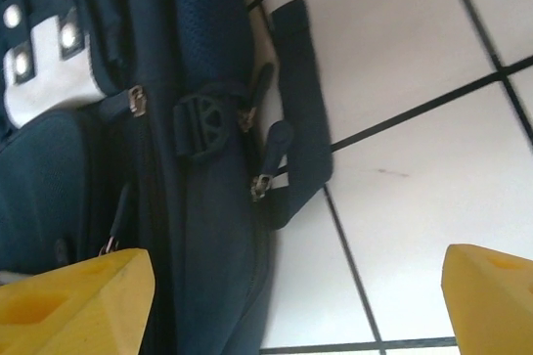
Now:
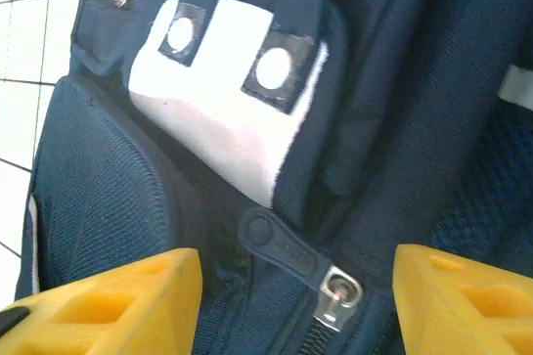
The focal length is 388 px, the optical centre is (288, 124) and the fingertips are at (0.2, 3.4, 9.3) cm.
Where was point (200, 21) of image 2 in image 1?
[27, 48]
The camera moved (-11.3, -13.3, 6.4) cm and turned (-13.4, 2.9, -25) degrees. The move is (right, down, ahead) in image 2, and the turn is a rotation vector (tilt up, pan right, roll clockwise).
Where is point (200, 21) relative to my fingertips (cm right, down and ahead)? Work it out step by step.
Match in image 1: (27, 48)
Lens distortion: small
With the camera's turn undone = (27, 48) rotated by (13.4, -2.9, 25) degrees = (52, -184)
Parallax in y = -184 - 21 = -205 px
Pixels from centre = -184 - 124 = -308 px
Depth = (focal length * move down - pixels from centre * move ahead) / parallax = (388 * (-13.3) - (-308) * 6.4) / (-205) = (-5160.4 - (-1971.2)) / (-205) = -3189.2 / (-205) = 15.6 cm
Right of the camera = (x - centre x) * depth / focal length = (200 - 288) * 15.6 / 388 = -3.5 cm
Down from the camera = (y - centre y) * depth / focal length = (21 - 124) * 15.6 / 388 = -4.1 cm
From the fingertips = (right, down, depth) - fingertips = (-3.5, -4.1, 15.6) - (0.2, 3.4, 9.3) = (-3.7, -7.5, 6.3) cm
Between the fingers? no
